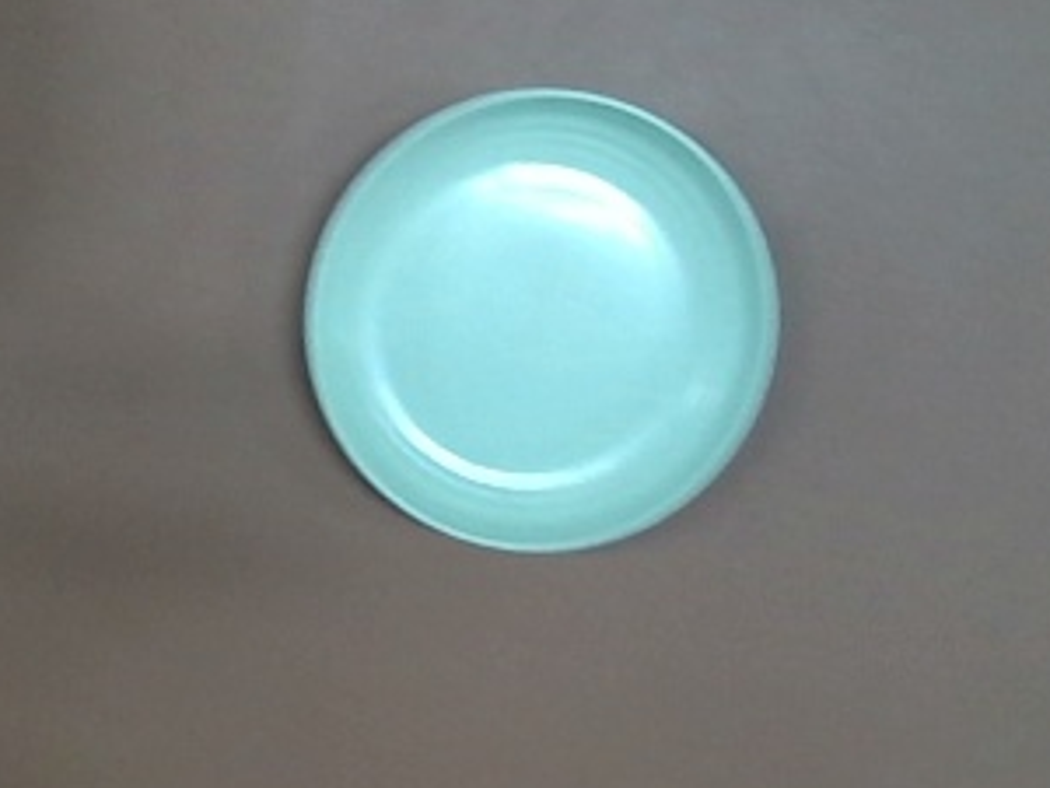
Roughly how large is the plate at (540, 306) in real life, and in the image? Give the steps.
True span ≈ 19.9 cm
Edge pixels: (306, 320), (775, 320)
Apparent span = 775 − 306 = 469 px
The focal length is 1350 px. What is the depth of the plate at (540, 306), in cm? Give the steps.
Depth = focal length × true span ÷ apparent span = 1350 × 19.9 ÷ 469 = 57.3 cm
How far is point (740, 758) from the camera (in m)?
0.63
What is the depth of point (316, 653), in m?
0.63
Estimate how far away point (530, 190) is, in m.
0.58
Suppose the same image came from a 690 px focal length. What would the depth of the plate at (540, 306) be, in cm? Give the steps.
Depth = focal length × true span ÷ apparent span = 690 × 19.9 ÷ 469 = 29.3 cm
